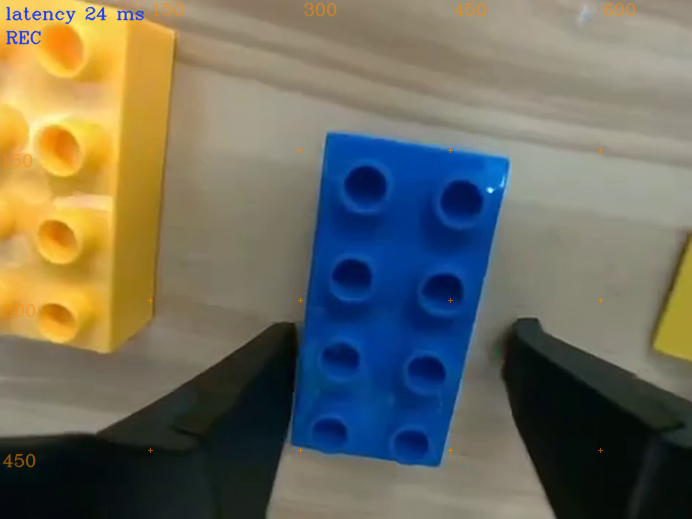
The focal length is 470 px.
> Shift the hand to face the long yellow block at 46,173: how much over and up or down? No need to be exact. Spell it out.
seven centimetres to the left, four centimetres up
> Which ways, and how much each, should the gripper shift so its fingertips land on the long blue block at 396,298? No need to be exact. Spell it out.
zero centimetres to the left, two centimetres up, two centimetres back
